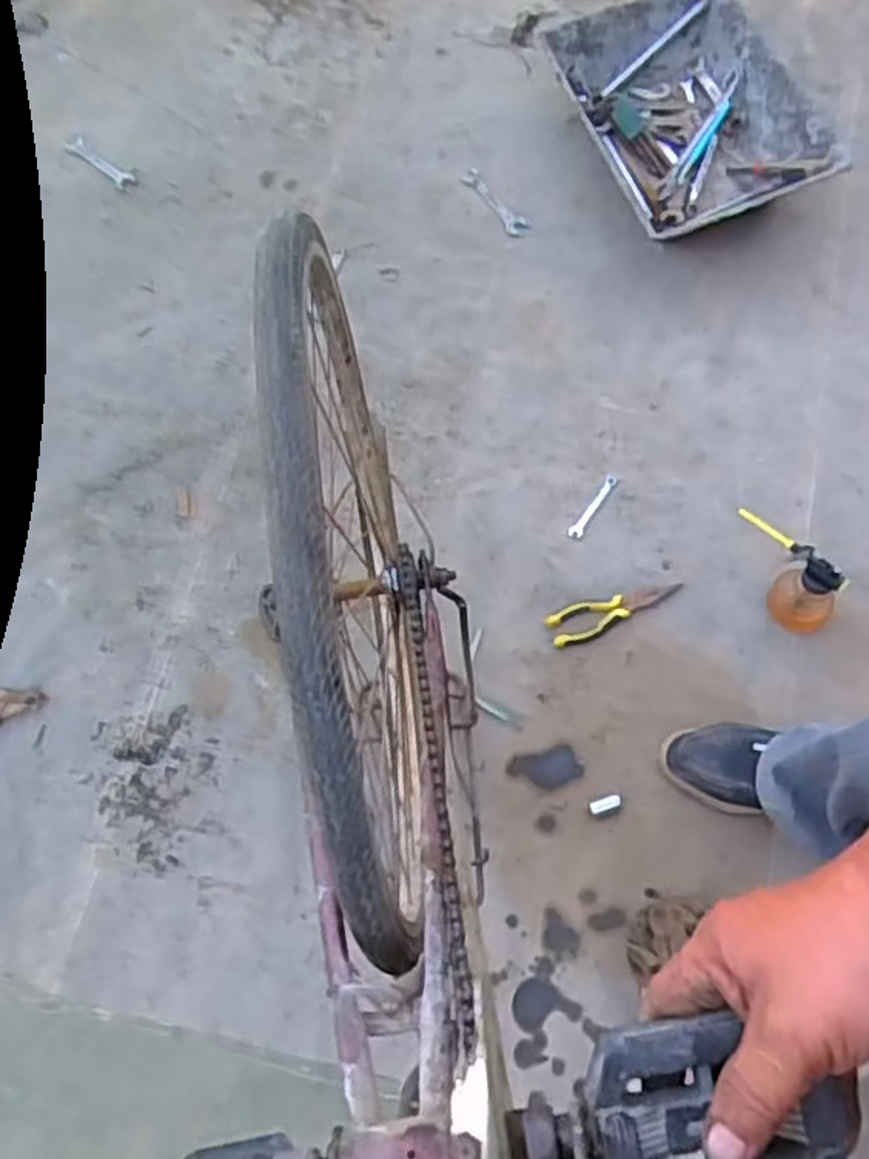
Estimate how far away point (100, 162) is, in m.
1.527
